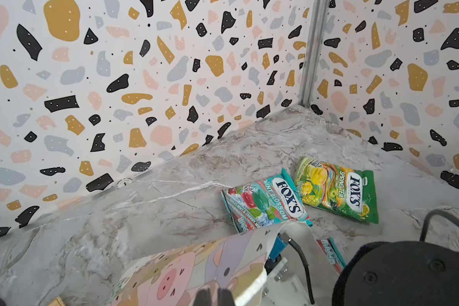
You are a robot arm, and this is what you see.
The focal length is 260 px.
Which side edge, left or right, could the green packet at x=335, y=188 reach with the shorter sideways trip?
Right
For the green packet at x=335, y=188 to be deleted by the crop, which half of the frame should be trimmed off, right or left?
Right
